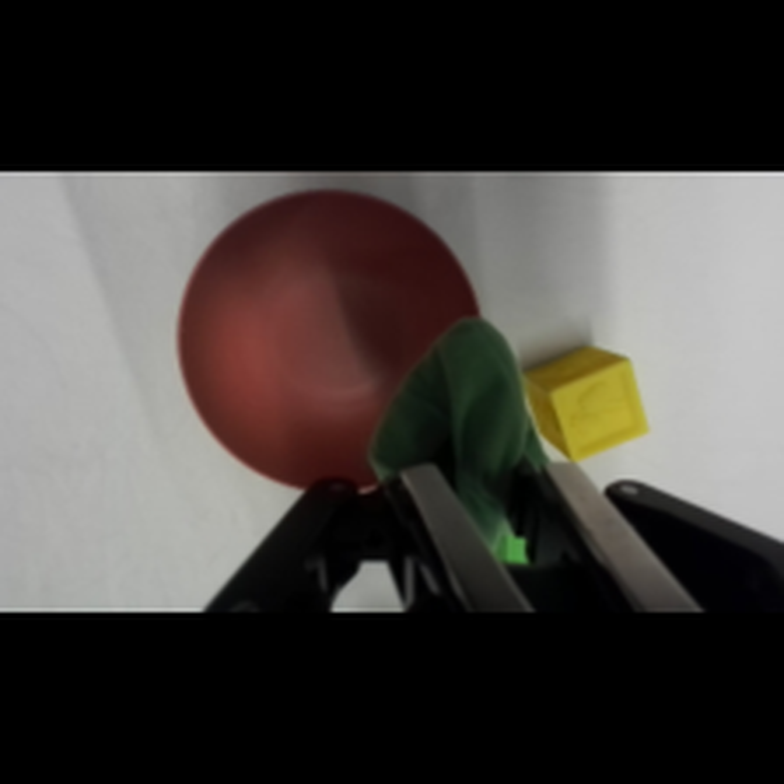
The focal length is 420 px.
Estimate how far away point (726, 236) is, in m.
0.303
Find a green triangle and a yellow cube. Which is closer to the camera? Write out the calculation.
Green triangle: at (460, 411), depth ≈ 13.0 cm
Yellow cube: at (589, 400), depth ≈ 27.7 cm
Depths: 13.0 < 27.7
Closer: green triangle
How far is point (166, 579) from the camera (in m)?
0.340
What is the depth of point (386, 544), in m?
0.108
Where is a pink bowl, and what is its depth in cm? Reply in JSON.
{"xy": [316, 341], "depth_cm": 29.6}
